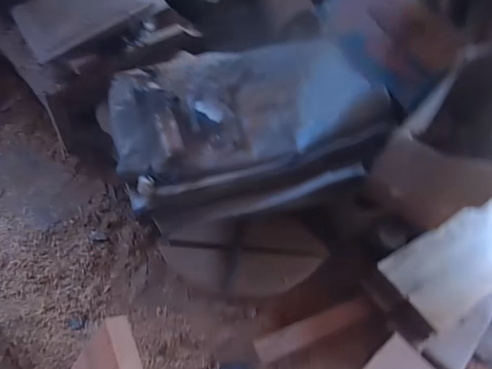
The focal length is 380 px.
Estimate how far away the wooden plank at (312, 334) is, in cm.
117.4
